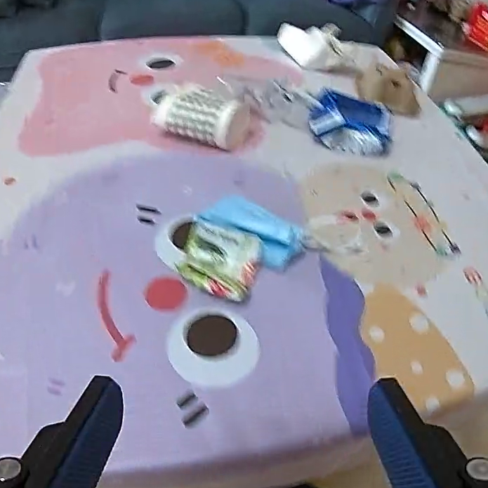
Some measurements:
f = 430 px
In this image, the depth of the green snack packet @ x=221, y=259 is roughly 37 centimeters.
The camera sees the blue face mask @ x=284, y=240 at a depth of 37 centimeters.
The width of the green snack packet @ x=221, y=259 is 7 centimeters.
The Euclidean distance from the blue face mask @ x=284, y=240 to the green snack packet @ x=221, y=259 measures 6 centimeters.
